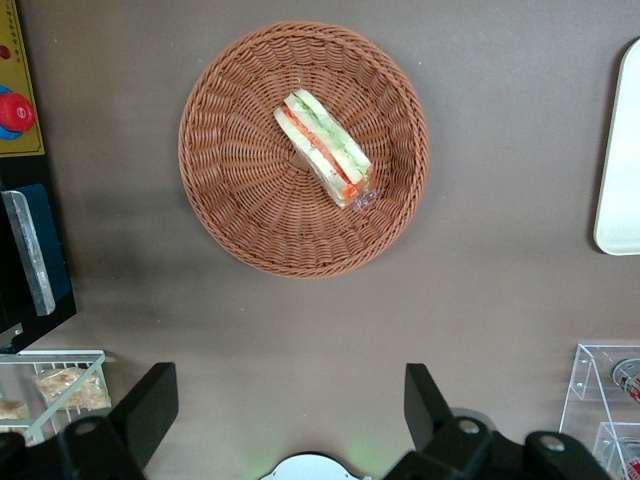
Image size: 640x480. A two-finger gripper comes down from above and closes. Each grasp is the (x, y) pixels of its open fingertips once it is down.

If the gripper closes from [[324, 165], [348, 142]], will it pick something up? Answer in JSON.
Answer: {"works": false, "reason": "too_narrow"}

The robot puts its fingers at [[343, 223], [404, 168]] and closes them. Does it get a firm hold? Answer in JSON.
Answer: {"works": false, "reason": "misses"}

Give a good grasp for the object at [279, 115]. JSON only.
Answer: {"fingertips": [[312, 173], [361, 134]]}

